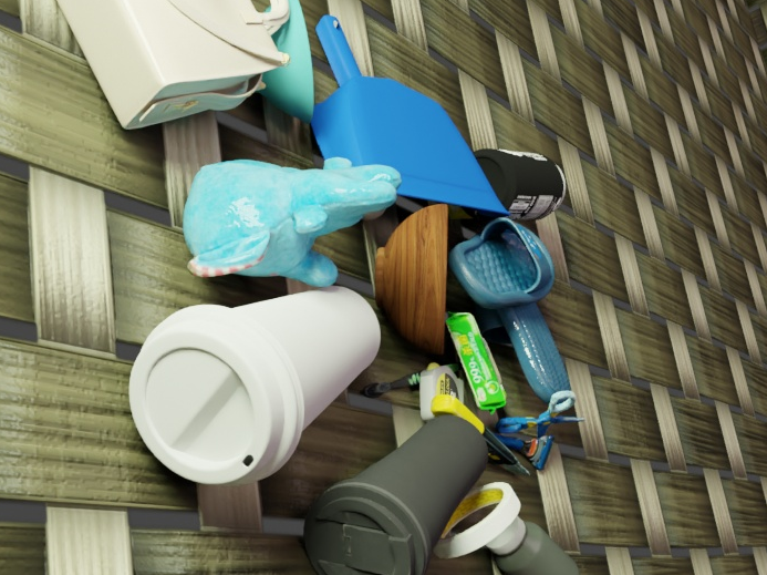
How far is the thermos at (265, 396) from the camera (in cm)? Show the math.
Edge pixels: (134, 361), (372, 361)
Actual size parallel to the image plane ≈ 18.6 cm
Apparent size = 372 - 134 = 238 px
Focal length ≈ 1020 px
Depth = focal length · actual size / apparent size = 1020 · 18.6 / 238 = 79.7 cm
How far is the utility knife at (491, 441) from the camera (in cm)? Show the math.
Edge pixels: (433, 398), (530, 472)
Actual size parallel to the image plane ≈ 12.6 cm
Apparent size = √((530 - 433)² + (472 - 398)²) = 122 px
Depth = focal length · actual size / apparent size = 1020 · 12.6 / 122 = 105.3 cm
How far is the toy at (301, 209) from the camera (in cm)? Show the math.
Edge pixels: (191, 182), (394, 201)
Actual size parallel to the image plane ≈ 16.6 cm
Apparent size = √((394 - 191)² + (201 - 182)²) = 204 px
Depth = focal length · actual size / apparent size = 1020 · 16.6 / 204 = 83.0 cm
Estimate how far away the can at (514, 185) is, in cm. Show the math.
Edge pixels: (473, 152), (562, 202)
Actual size parallel to the image plane ≈ 11.9 cm
Apparent size = √((562 - 473)² + (202 - 152)²) = 102 px
Depth = focal length · actual size / apparent size = 1020 · 11.9 / 102 = 119.0 cm
